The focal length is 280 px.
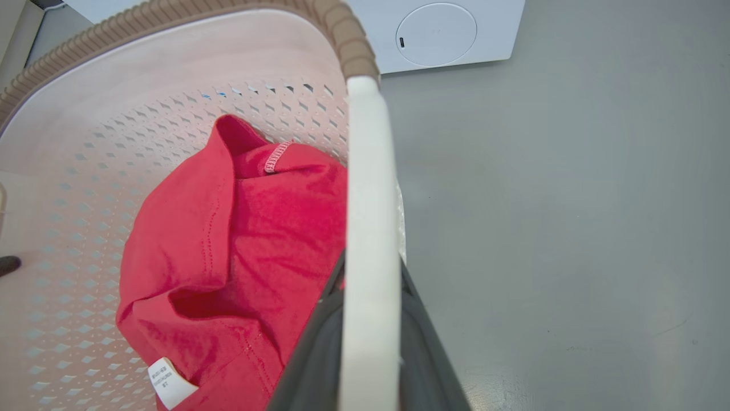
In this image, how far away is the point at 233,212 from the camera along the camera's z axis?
0.158 m

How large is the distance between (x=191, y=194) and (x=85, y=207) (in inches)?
4.37

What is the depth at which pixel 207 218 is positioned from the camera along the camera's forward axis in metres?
0.156

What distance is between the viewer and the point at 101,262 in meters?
0.210

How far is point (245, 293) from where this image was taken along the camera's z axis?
155 mm

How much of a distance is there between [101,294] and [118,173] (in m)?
0.096

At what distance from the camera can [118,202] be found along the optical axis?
0.214 m

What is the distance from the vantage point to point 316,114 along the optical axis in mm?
154

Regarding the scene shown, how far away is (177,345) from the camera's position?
14.4 centimetres

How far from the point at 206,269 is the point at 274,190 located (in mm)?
57

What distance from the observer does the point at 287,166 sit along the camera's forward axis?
15.8cm

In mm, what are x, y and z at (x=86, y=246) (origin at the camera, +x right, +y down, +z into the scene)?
(-213, 31, 203)

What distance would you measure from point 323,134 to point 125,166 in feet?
0.524

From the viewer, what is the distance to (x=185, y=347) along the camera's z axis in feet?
0.475

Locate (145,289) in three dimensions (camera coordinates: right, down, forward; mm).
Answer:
(-125, 47, 153)

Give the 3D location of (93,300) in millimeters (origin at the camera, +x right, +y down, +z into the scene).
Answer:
(-210, 73, 204)
